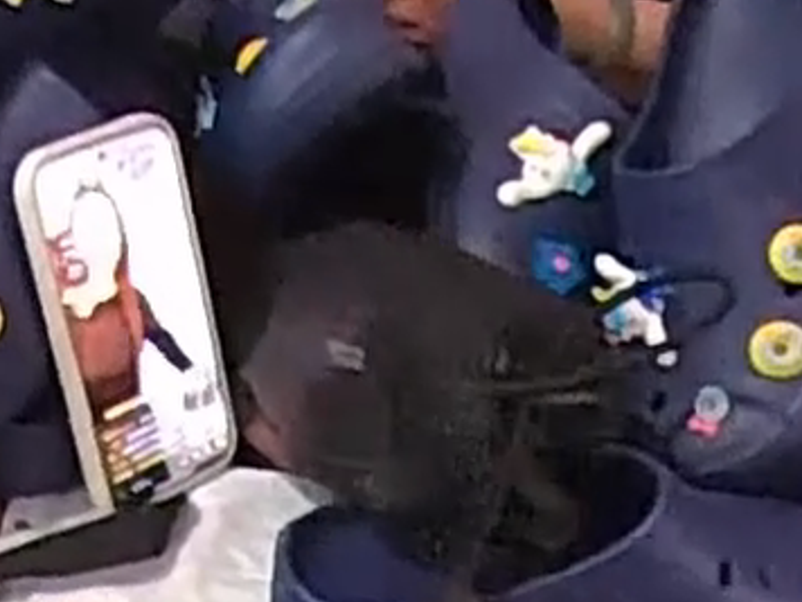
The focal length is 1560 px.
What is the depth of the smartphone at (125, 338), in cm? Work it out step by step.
Edge pixels: (87, 129), (168, 500)
Physical size parallel to the image plane: about 16.6 cm
Size in the image = sqrt((168 - 87)^2 + (500 - 129)^2) = 380 px
Distance = focal length * physical size / size in the image = 1560 * 16.6 / 380 = 68.1 cm
